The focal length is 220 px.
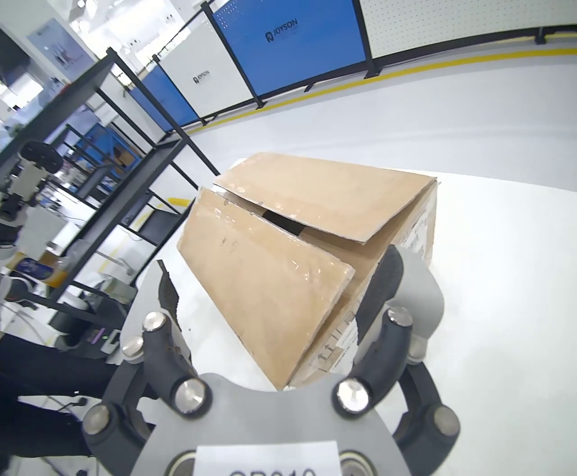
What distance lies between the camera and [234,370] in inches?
14.86

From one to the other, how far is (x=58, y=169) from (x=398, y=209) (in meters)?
0.508

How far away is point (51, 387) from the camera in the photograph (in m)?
0.653

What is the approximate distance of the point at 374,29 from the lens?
161.8 cm

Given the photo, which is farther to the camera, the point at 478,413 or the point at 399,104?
the point at 399,104

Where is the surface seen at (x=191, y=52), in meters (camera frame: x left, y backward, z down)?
(1.114, -2.502, -2.373)

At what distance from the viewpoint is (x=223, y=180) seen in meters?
0.376

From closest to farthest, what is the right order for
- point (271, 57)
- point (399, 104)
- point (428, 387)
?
point (428, 387)
point (399, 104)
point (271, 57)

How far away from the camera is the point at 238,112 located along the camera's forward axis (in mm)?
3236

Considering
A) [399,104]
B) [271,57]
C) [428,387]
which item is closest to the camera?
[428,387]

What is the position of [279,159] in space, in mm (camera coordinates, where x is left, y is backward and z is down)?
(4, -357, -136)

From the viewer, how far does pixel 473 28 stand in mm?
1305

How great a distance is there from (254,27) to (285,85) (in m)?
0.644

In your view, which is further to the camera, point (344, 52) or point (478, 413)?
point (344, 52)

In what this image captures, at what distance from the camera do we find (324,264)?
7.05 inches

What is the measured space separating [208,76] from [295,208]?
11.312ft

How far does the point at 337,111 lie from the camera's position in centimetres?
186.3

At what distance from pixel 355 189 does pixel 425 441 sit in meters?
0.203

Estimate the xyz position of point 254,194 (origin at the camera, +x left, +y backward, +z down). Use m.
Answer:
(0.038, -0.298, -0.065)

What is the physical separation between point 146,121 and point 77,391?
4052 millimetres

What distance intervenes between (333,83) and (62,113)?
2408mm

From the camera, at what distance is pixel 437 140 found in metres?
1.177

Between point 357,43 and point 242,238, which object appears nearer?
point 242,238
